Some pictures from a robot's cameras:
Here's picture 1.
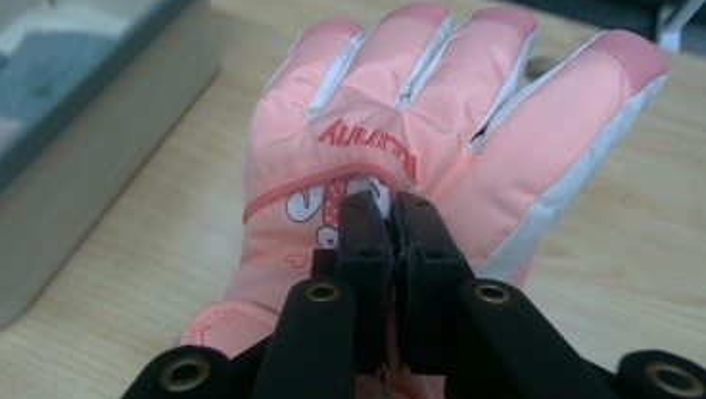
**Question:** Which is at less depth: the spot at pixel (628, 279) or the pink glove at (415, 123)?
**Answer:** the pink glove at (415, 123)

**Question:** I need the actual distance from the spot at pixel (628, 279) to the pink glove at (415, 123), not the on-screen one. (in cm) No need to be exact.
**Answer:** 21 centimeters

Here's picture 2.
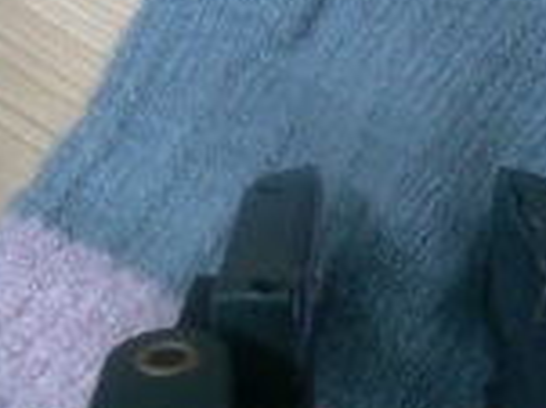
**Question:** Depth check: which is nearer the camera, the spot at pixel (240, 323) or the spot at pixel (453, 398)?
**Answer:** the spot at pixel (240, 323)

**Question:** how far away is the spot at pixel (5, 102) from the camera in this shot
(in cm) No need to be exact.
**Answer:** 16 centimeters

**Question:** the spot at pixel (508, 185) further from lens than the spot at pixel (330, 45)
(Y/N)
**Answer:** N

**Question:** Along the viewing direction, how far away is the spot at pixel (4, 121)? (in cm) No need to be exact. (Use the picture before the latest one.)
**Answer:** 24 centimeters

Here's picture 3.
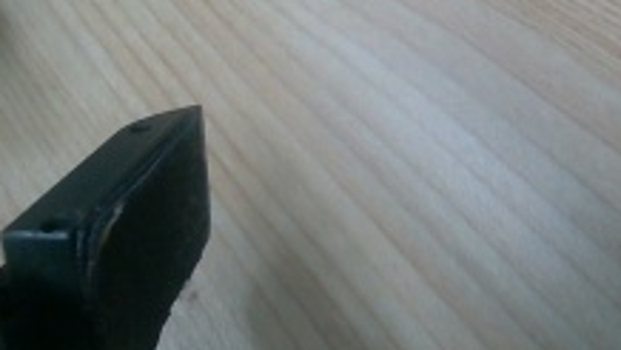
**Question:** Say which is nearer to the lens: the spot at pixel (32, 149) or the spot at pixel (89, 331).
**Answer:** the spot at pixel (89, 331)

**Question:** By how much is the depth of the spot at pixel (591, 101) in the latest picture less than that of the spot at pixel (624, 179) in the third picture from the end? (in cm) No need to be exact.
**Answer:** 18 centimeters

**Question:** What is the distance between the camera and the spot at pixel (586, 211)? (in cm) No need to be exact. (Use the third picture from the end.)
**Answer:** 28 centimeters

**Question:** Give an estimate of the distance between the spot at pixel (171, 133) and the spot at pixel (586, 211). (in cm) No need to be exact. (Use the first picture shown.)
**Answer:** 29 centimeters

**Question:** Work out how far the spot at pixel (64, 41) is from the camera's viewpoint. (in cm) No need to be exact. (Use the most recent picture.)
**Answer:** 15 centimeters

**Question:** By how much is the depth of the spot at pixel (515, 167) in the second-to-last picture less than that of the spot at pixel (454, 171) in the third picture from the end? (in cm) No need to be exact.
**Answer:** 2 centimeters

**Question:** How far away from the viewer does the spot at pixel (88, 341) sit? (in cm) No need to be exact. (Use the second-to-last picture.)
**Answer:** 11 centimeters

